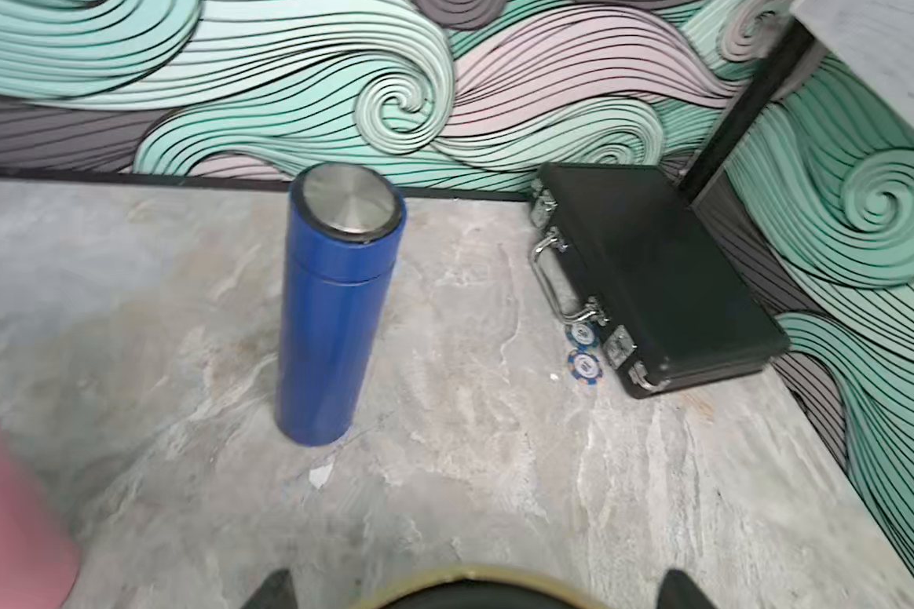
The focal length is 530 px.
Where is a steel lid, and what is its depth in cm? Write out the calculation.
Location: (348, 196)
Edges: (297, 193), (401, 210)
Size in pixels = sqrt((401 - 297)**2 + (210 - 193)**2) = 105 px
Real size ~ 5.5 cm
Depth = focal length * real size / size in pixels = 530 * 5.5 / 105 = 27.8 cm
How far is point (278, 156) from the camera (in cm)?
60.9
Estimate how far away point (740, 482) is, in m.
0.542
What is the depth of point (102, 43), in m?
0.478
